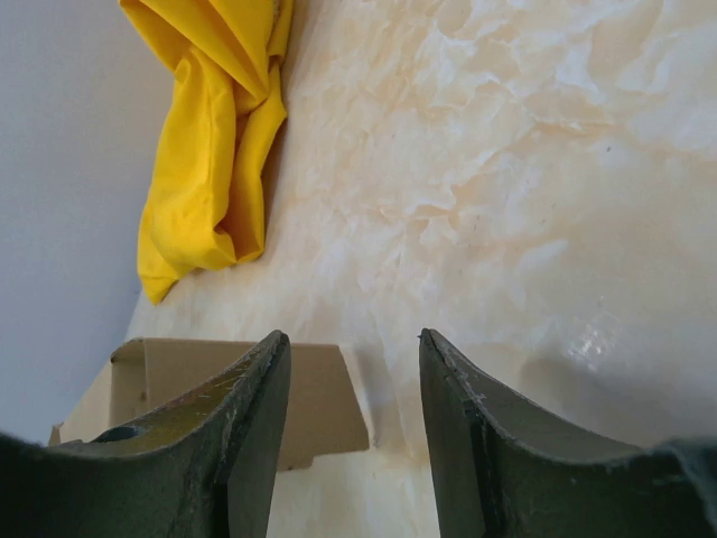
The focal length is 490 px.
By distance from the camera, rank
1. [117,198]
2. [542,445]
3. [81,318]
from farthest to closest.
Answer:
[81,318]
[117,198]
[542,445]

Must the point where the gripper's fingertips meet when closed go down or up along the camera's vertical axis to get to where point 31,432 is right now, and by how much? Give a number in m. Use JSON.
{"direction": "down", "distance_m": 0.237}

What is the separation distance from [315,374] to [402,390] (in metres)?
0.042

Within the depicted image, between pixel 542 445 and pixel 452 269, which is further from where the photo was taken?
pixel 452 269

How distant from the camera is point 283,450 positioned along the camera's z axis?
0.181 meters

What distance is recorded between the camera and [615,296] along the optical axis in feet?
0.434

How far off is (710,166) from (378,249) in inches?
5.50

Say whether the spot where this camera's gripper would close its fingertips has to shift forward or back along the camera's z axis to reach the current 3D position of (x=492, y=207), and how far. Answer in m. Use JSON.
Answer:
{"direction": "forward", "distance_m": 0.030}

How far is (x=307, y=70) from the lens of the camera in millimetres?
364

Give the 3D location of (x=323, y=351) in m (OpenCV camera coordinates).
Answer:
(-0.016, 0.039, 0.228)

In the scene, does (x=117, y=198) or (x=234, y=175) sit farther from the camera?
(x=117, y=198)

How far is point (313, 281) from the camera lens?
278 millimetres

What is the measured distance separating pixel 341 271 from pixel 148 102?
0.527 m

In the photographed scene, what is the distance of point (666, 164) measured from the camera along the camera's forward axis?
0.129 m

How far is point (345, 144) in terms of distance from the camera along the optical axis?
285 millimetres

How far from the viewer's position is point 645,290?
0.414 feet

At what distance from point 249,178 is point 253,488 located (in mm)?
280

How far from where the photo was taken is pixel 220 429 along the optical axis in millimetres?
77

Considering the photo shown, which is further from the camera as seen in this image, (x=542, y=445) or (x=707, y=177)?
(x=707, y=177)

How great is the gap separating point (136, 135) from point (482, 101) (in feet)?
1.939

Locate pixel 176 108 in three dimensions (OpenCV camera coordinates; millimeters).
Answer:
(-147, -130, 393)

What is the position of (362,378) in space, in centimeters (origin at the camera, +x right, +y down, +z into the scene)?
(0.2, 4.9, 22.0)

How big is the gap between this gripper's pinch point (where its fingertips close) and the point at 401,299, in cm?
6.4

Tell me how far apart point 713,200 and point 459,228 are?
0.087 m

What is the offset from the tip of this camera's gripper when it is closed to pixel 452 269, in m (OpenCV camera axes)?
(0.038, -0.021, 0.040)

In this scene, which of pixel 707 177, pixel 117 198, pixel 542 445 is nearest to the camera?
pixel 542 445

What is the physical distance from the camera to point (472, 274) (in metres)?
0.179
